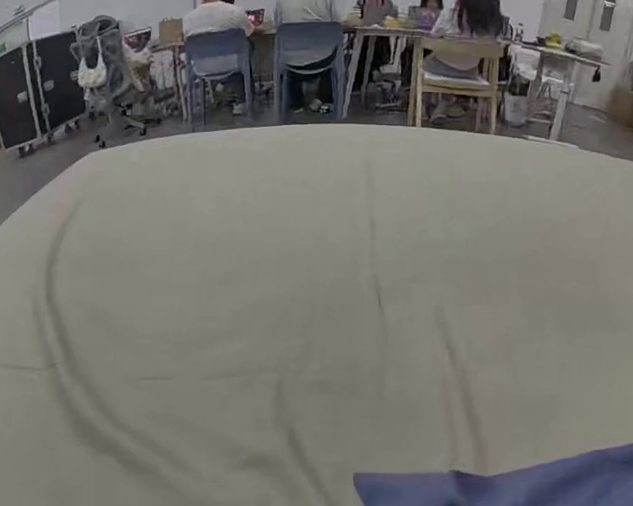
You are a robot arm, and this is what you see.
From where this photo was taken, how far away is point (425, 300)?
42.2 cm
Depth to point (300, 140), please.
96.7 cm
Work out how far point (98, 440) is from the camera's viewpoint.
30.9 cm
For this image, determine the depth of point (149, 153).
102.7 cm
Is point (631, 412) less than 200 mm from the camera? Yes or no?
No
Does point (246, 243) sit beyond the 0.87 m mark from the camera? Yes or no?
No
